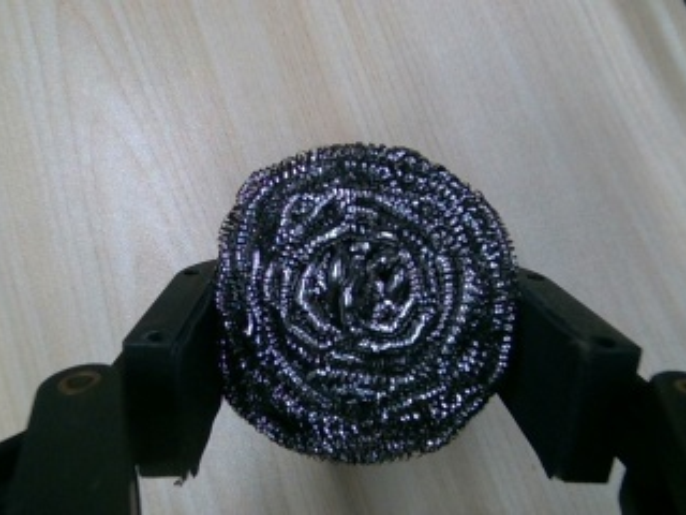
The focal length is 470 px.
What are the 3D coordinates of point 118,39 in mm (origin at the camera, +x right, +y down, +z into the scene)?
(-67, -65, 134)

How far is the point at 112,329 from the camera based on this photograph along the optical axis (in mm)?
128

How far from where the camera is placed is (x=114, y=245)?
130mm

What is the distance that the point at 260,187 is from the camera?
0.075 metres

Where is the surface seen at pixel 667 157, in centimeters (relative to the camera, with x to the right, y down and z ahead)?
(8.7, -2.7, 13.1)

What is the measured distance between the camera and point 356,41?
13.4cm

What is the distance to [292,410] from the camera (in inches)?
2.79

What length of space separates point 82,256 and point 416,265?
0.104 m

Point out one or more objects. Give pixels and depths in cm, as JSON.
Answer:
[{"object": "worktop", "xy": [73, 129], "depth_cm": 13.2}]

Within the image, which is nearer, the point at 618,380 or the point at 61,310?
the point at 618,380

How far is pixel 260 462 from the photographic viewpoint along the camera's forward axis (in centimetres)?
12.6

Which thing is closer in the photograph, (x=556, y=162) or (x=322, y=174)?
(x=322, y=174)

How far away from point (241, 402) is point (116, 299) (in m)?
0.075

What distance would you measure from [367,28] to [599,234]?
0.086 m

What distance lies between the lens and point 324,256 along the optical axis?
0.234 ft

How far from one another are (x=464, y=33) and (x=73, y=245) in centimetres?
12.8

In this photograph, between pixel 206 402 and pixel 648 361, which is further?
pixel 648 361

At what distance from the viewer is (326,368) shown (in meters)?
0.071
